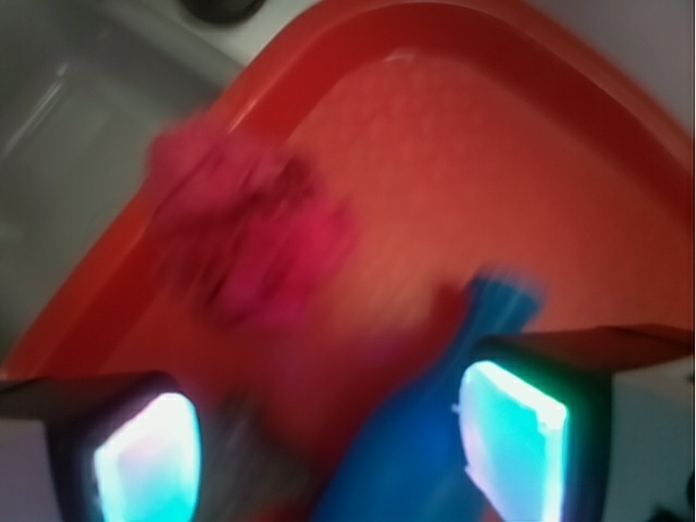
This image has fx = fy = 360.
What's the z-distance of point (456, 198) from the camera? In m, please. 0.108 m
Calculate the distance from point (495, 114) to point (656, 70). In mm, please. 64 mm
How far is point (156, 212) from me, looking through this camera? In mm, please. 77 mm
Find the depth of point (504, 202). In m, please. 0.108 m
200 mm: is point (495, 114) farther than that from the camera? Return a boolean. false
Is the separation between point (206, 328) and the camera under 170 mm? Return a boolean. true
